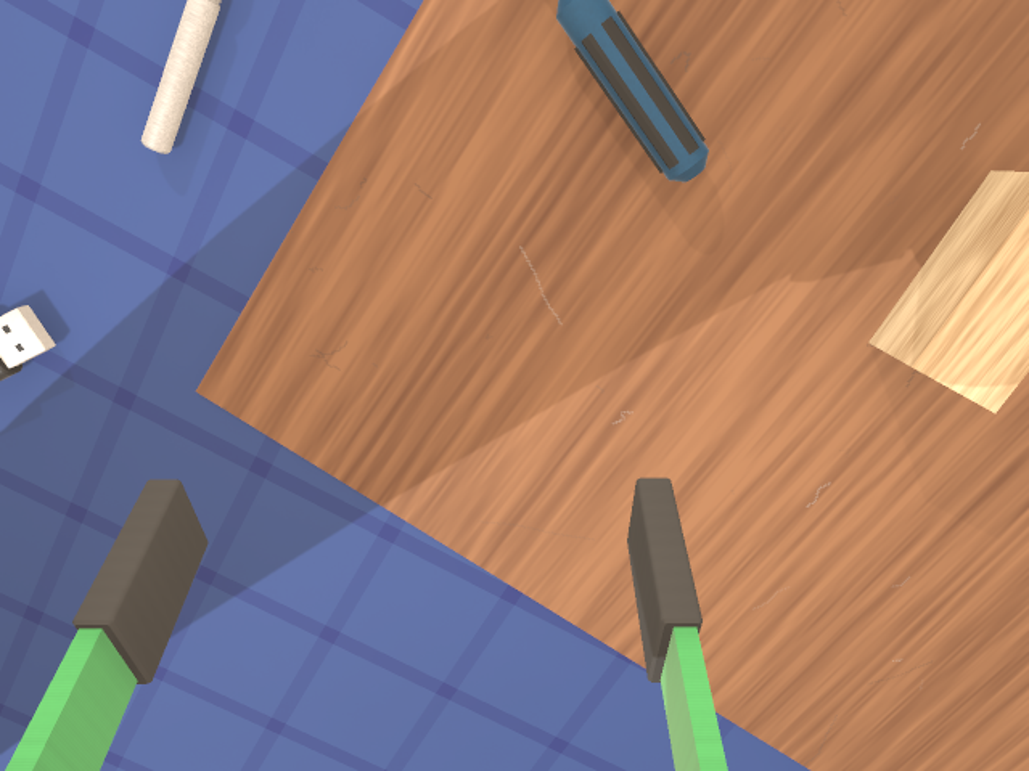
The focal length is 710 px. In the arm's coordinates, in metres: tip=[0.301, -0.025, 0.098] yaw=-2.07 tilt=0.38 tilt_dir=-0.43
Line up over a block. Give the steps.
Block: pixel (971, 299)
Spot straight below the gripper: (453, 392)
Offset right in the picture ≈ 0.115 m
Offset up in the picture ≈ 0.030 m
Picture right, in the arm's axes = (cos(yaw), sin(yaw)) = (cos(-2.07), sin(-2.07)) = (-0.479, -0.878)
Picture up, in the arm's axes = (-sin(yaw), cos(yaw)) = (0.878, -0.479)
Move = offset right × picture right + offset up × picture up = 0.115 × (-0.479, -0.878) + 0.030 × (0.878, -0.479) = (-0.029, -0.115) m
Goal = tip + move = (0.301, -0.025) + (-0.029, -0.115) = (0.272, -0.140) m
Distance to move = √((-0.029)² + (-0.115)²) = 0.119 m
Lined up before moving (within 0.02 m)? 0.119 ≥ 0.02, so no
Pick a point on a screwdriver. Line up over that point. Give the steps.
Screwdriver: pixel (634, 87)
Spot straight below the gripper: (453, 392)
Offset right in the picture ≈ 0.041 m
Offset up in the picture ≈ 0.073 m
Picture right, in the arm's axes = (cos(yaw), sin(yaw)) = (cos(-2.07), sin(-2.07)) = (-0.479, -0.878)
Picture up, in the arm's axes = (-sin(yaw), cos(yaw)) = (0.878, -0.479)
Move = offset right × picture right + offset up × picture up = 0.041 × (-0.479, -0.878) + 0.073 × (0.878, -0.479) = (0.044, -0.071) m
Goal = tip + move = (0.301, -0.025) + (0.044, -0.071) = (0.345, -0.096) m
Distance to move = √(0.044² + (-0.071)²) = 0.084 m
Lined up before moving (within 0.02 m)? 0.084 ≥ 0.02, so no
